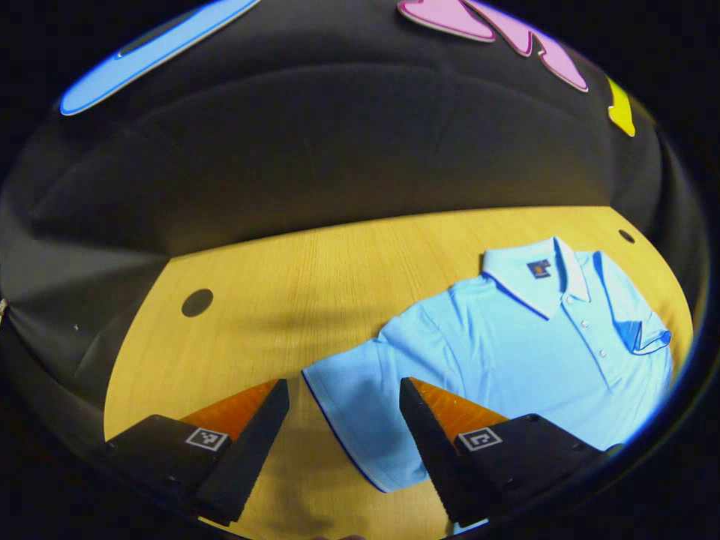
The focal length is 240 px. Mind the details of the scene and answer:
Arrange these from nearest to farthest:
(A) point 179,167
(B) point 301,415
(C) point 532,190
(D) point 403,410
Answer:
(D) point 403,410, (B) point 301,415, (A) point 179,167, (C) point 532,190

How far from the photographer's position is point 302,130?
0.197m

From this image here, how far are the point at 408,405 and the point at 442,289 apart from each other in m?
0.162

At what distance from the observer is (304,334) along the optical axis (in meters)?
0.225

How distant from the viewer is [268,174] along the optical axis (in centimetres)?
23.8

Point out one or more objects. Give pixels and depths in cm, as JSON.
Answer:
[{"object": "tabletop", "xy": [196, 303], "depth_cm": 26.6}, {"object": "wooden table", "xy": [286, 301], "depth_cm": 26.0}, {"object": "light blue polo shirt", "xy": [526, 345], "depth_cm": 17.7}]

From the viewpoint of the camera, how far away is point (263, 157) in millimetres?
216

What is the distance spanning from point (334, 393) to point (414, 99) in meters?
0.317

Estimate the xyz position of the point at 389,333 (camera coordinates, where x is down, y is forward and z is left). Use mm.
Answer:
(65, 210, -27)

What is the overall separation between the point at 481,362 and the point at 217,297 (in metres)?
0.311

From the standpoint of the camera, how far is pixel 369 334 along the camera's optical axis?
21.8cm

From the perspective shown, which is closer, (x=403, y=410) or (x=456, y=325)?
(x=403, y=410)

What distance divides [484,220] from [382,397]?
13.25 inches

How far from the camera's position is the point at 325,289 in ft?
0.881

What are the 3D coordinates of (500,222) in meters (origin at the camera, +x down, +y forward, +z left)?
(-0.090, 0.343, -0.234)

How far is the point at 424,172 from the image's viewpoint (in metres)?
0.271

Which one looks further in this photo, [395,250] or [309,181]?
[395,250]

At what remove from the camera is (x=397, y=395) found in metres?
0.165
